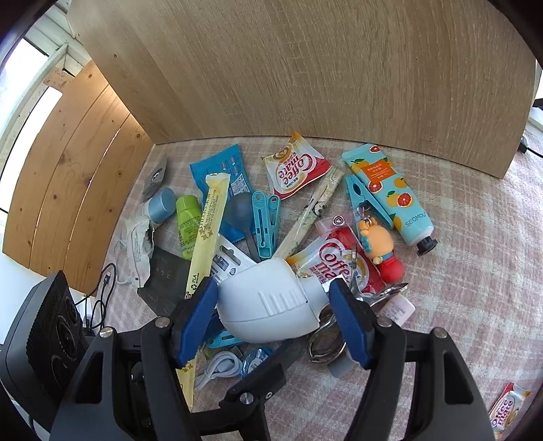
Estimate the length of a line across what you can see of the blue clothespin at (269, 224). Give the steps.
Physical size ≈ 2.0 cm
Edges: (255, 224), (278, 224)
Apparent size = 278 - 255 = 23 px
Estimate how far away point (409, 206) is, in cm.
12.4
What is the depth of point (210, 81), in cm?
17.9
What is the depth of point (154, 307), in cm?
19.3
